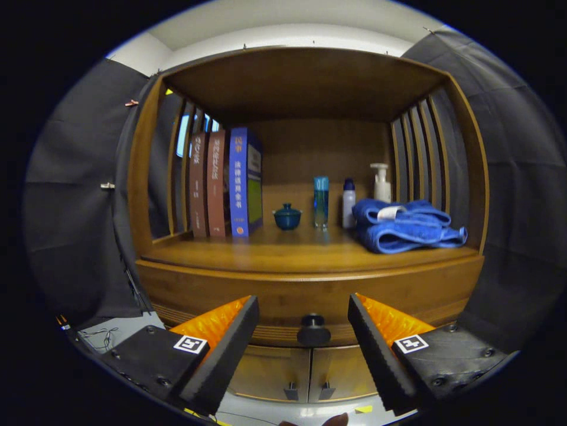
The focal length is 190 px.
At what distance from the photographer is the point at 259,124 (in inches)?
20.98

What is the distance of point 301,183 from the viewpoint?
51.8cm

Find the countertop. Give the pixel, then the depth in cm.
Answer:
[300,254], 25.7 cm

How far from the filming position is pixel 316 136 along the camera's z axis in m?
0.516

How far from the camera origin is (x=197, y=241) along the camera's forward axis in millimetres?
342

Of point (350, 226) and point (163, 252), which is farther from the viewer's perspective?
point (350, 226)

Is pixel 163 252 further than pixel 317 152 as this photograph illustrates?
No

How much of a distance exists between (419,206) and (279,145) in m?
0.410

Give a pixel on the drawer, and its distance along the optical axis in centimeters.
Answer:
(306, 293), 18.8 centimeters

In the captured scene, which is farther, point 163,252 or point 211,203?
point 211,203

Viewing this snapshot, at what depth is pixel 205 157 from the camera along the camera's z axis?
38.1 centimetres

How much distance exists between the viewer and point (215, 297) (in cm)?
20.0

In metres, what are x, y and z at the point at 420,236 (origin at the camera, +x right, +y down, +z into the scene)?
(0.187, 0.035, 0.215)

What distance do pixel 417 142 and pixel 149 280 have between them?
0.602 m

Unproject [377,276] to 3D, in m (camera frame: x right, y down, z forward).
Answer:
(0.098, 0.077, 0.178)

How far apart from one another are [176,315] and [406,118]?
27.17 inches

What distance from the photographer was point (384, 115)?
0.429 meters

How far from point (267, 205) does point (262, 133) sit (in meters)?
0.250

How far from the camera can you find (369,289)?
181mm
